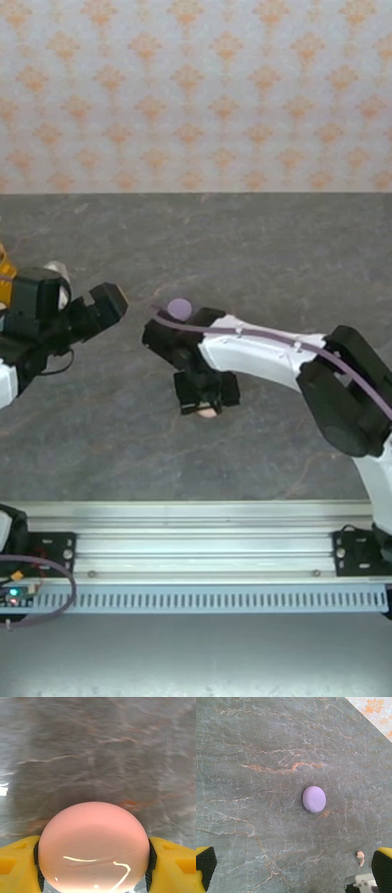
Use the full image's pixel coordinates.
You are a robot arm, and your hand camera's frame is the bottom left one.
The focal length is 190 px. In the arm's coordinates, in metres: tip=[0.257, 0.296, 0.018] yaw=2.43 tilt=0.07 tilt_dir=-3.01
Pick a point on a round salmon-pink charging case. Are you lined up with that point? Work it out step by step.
Round salmon-pink charging case: pixel (94, 847)
Spot straight below the gripper: (96, 846)
Gap right in the picture: about -0.002 m
Gap up in the picture: about 0.014 m
Picture right, in the arm's axes = (cos(yaw), sin(yaw)) = (cos(2.43), sin(2.43)) = (-0.757, 0.653)
Picture up, in the arm's axes = (-sin(yaw), cos(yaw)) = (-0.653, -0.757)
Move = gap right * picture right + gap up * picture up = -0.002 * (-0.757, 0.653) + 0.014 * (-0.653, -0.757) = (-0.008, -0.012) m
New position = tip + move = (0.257, 0.296) + (-0.008, -0.012) = (0.249, 0.284) m
Distance to move = sqrt((-0.008)^2 + (-0.012)^2) = 0.014 m
Lined up (within 0.02 m)? 0.014 < 0.02, so yes
